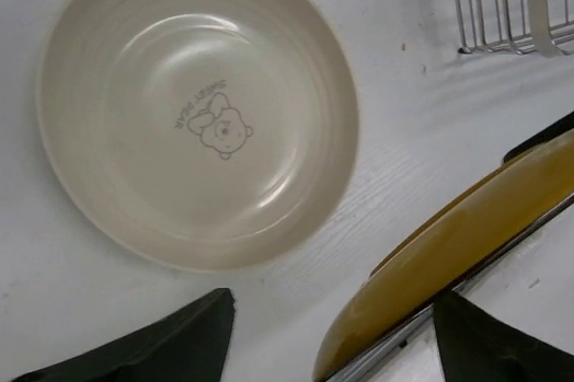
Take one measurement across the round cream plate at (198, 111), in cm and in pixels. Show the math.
Physical size ≈ 19.4 cm
Edge pixels: (41, 126), (357, 126)
Apparent size = 357 - 41 = 316 px
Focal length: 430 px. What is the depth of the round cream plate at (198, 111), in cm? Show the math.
Distance from the camera = focal length * physical size / apparent size = 430 * 19.4 / 316 = 26.4 cm
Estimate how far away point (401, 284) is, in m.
0.120
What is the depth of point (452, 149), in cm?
39.1
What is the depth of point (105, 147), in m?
0.258
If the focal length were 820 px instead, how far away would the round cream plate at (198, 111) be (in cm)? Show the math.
Distance from the camera = focal length * physical size / apparent size = 820 * 19.4 / 316 = 50.3 cm
